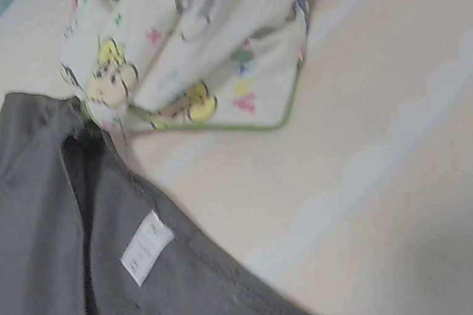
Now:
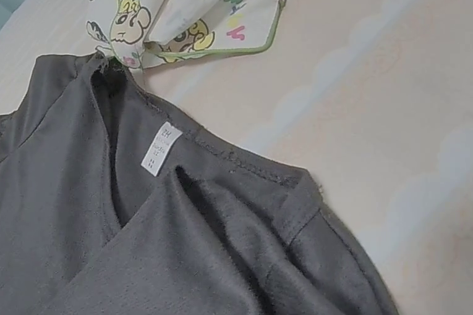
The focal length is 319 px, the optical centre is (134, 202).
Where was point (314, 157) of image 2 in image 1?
[343, 301]
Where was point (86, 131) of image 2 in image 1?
[56, 201]
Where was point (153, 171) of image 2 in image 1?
[136, 277]
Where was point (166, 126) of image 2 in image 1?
[152, 219]
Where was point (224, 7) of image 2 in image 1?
[231, 66]
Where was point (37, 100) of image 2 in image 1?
[4, 144]
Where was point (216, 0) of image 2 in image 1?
[221, 59]
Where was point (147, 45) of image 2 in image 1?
[132, 109]
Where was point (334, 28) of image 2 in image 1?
[370, 110]
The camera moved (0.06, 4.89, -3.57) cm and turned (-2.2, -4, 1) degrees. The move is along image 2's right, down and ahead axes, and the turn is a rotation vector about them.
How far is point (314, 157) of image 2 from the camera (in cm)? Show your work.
Same point in image 1: (343, 301)
Lens distortion: too large to triangulate
Estimated depth ≈ 13.0 cm
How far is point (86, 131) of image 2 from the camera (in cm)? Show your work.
Same point in image 1: (56, 201)
Lens distortion: small
With the camera's turn undone = (56, 201) rotated by (2.2, 4, -1) degrees = (79, 190)
Disparity in y = 190 − 131 = 59 px
Pixels from centre = 190 − 202 = -12 px
Depth = (focal length × move down − pixels from centre × move ahead) ÷ disparity = (319 × 4.89 − (-12) × (-3.57)) ÷ 59 = (1559.91 − 42.84) ÷ 59 = 1517.07 ÷ 59 = 25.7 cm
